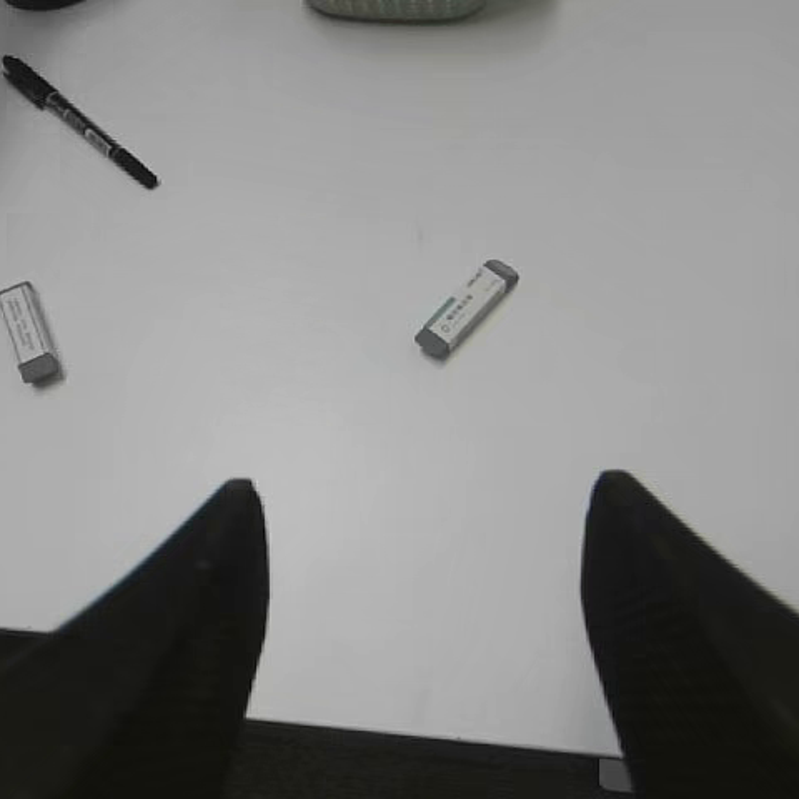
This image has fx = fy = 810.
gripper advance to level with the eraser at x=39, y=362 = 25 cm
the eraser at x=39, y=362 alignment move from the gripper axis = 18 cm to the left, 8 cm down
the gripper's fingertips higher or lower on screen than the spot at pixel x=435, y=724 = higher
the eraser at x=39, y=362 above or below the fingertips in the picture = above
